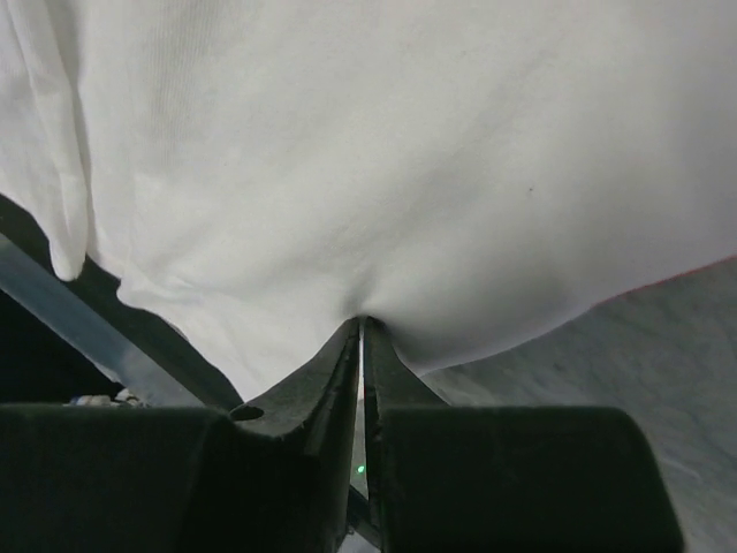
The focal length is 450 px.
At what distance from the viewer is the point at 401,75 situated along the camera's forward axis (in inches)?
3.63

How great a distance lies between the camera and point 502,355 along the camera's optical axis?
4.95 inches

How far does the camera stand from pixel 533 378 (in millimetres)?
125

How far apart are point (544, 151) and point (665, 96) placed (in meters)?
0.021

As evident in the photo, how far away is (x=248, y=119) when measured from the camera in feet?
0.396

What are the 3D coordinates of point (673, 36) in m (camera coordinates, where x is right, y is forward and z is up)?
(0.041, 0.063, 0.033)

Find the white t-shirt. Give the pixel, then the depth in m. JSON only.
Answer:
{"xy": [404, 150], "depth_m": 0.102}

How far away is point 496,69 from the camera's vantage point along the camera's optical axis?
0.081 m

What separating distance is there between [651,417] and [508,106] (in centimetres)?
8.4

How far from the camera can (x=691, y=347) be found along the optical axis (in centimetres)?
9.0

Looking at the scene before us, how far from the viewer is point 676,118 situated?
0.070 m

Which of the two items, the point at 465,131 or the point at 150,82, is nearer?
the point at 465,131

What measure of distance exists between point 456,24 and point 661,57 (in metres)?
0.033

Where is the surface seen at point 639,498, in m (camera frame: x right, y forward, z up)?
(0.018, 0.030, -0.015)

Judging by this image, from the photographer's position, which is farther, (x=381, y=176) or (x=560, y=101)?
(x=381, y=176)

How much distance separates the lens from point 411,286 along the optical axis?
125 mm

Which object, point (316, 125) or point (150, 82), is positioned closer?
point (316, 125)

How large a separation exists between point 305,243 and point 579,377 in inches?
3.29
